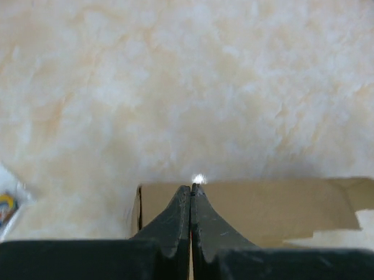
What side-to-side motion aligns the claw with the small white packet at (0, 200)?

7.2 in to the left

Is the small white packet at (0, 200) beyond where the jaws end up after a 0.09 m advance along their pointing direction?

no

